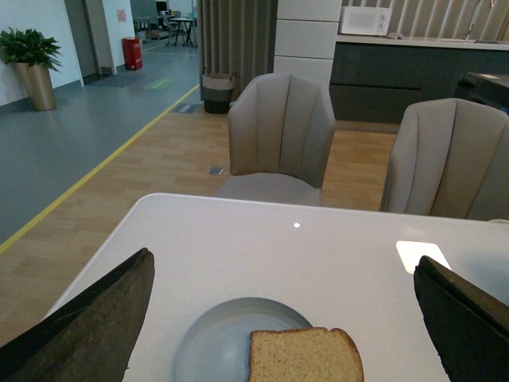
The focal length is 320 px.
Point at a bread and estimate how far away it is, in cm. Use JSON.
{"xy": [305, 354], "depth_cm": 40.1}
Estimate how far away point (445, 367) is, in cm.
8.7
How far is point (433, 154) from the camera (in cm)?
104.0
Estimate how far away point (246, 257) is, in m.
0.613
